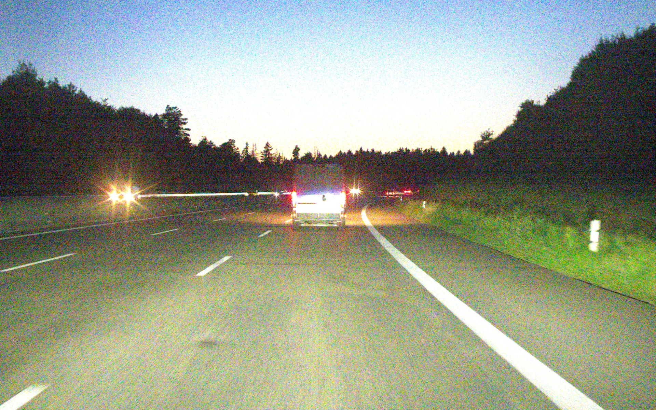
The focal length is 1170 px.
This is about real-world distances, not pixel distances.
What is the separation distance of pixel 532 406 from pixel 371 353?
2.92m

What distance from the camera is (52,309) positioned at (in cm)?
1488

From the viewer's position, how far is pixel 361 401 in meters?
8.69

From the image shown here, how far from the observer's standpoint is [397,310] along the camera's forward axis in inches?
614

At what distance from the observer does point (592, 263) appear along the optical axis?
22.2 metres

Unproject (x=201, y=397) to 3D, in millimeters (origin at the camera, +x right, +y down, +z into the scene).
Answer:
(-954, 1495, 8948)

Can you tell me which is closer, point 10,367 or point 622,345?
point 10,367

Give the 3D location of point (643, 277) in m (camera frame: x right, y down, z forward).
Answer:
(5.14, 1.23, 18.95)

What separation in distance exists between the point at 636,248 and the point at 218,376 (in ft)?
51.9

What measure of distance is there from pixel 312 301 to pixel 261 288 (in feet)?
7.48

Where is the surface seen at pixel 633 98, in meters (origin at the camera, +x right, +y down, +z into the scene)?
(17.28, -5.68, 65.71)

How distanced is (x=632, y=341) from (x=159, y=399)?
597cm

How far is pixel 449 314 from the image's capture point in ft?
49.3

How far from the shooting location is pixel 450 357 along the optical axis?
36.3ft

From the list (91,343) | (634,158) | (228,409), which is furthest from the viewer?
(634,158)

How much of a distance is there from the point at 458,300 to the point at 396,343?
202 inches

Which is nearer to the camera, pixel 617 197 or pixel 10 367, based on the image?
pixel 10 367

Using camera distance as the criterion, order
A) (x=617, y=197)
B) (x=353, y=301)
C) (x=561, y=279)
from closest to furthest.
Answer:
(x=353, y=301) < (x=561, y=279) < (x=617, y=197)

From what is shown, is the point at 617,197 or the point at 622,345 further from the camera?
the point at 617,197

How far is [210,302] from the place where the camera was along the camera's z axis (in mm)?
16195

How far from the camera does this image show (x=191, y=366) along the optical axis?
33.8 ft

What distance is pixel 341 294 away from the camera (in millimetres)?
17754

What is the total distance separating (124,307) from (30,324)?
220cm
